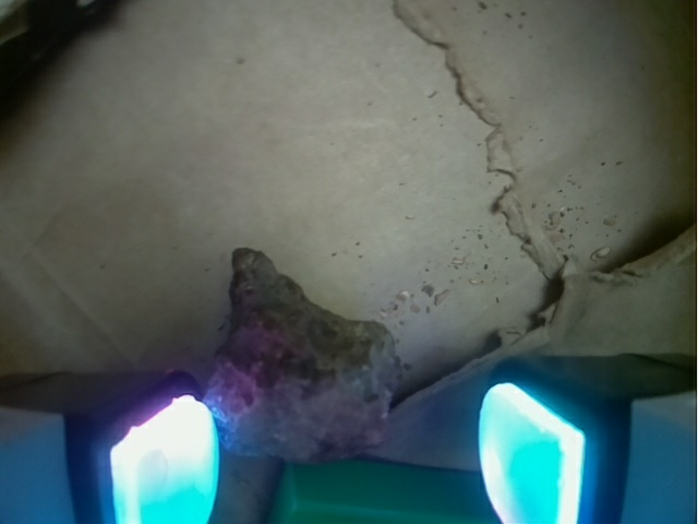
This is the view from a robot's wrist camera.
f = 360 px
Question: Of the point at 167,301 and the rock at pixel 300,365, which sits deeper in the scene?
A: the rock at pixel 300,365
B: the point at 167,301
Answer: B

